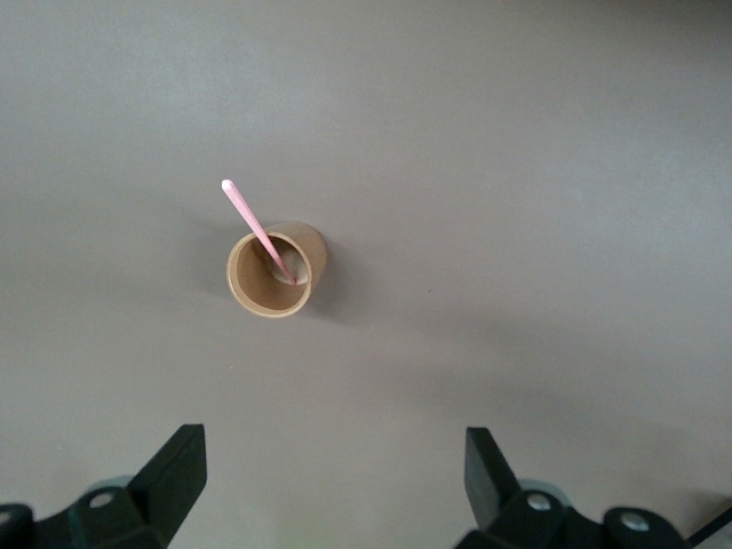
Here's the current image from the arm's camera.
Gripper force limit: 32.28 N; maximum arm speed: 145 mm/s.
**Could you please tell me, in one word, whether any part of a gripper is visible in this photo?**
Yes

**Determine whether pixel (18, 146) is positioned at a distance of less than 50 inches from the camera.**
Yes

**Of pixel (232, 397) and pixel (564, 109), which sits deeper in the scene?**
Pixel (232, 397)

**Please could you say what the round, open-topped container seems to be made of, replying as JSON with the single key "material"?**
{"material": "wood or bamboo"}

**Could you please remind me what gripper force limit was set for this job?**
32.28 N

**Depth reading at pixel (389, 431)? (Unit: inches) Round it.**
~23 inches

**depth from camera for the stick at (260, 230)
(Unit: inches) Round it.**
~15 inches

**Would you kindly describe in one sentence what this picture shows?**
A light brown cylindrical cup with a thin pink stick-like object leaning in it stands on a plain grey surface, with two black gripper fingers at the bottom edge.

